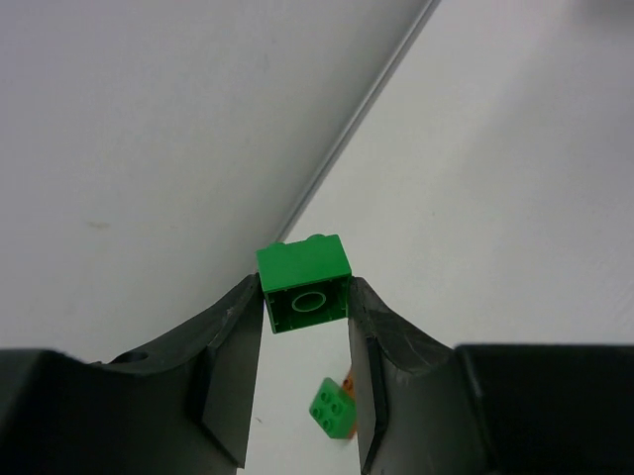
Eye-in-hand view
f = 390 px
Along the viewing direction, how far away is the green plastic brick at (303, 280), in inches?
around 5.1 in
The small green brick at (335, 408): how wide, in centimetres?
around 4.0 cm
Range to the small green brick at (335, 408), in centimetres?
around 33.1 cm
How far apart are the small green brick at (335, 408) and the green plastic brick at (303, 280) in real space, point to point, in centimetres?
around 24.1 cm
